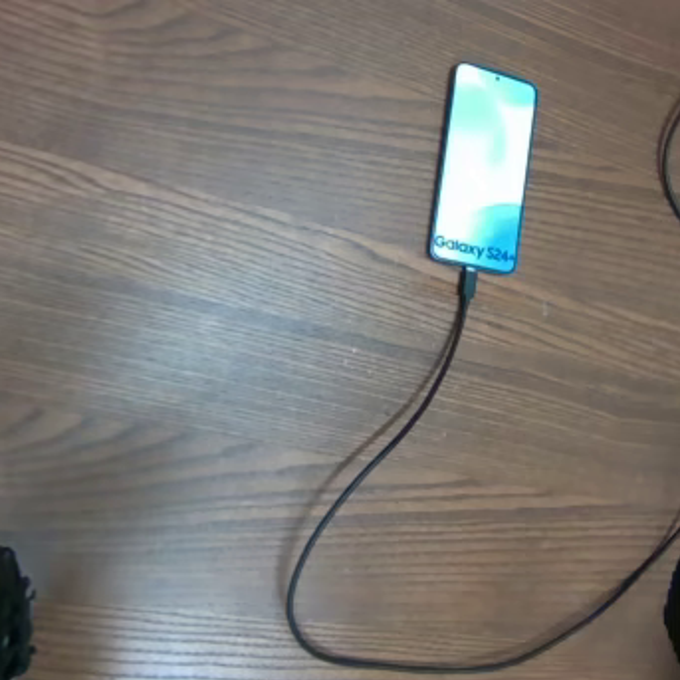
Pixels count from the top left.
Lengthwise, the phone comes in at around 153 millimetres.
